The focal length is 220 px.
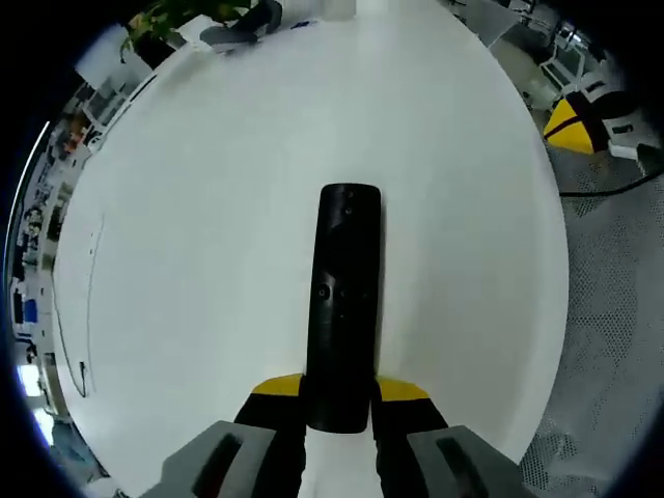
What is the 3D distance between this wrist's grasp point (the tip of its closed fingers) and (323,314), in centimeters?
3.1

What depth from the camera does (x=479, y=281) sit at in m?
0.127

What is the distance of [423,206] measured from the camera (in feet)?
0.451

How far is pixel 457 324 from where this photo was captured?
12.4 cm

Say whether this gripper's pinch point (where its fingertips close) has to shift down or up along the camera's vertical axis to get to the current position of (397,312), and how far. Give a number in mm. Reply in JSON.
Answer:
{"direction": "up", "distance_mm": 23}

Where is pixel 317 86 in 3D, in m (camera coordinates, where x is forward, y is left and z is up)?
(0.166, 0.026, 0.184)

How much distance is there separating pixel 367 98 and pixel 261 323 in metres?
0.209

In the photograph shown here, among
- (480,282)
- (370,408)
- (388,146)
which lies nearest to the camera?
(370,408)

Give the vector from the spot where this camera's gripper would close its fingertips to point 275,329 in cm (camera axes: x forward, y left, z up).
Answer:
(0.6, 4.0, 1.1)

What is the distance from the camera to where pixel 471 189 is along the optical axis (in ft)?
0.451

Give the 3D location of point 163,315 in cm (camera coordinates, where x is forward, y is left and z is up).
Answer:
(13.7, 15.3, -4.1)

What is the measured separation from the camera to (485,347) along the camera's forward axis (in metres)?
0.119

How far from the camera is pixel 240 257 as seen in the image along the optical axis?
5.51 inches

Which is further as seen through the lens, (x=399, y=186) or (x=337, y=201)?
(x=399, y=186)

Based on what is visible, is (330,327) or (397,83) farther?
(397,83)

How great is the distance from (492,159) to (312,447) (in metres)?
0.268

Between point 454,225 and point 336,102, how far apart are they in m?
0.150

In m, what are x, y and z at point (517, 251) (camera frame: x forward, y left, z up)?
(0.128, -0.131, 0.012)

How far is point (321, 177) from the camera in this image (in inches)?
5.73

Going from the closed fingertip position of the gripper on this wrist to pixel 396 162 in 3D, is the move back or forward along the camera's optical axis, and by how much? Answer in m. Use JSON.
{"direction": "forward", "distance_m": 0.020}

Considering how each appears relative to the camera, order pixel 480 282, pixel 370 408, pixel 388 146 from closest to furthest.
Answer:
pixel 370 408 < pixel 480 282 < pixel 388 146

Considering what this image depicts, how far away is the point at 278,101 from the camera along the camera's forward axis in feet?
0.544

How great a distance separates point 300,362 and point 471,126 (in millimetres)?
243

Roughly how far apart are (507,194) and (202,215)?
25.0cm

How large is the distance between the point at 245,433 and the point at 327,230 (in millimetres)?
101

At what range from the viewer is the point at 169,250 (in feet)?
0.481
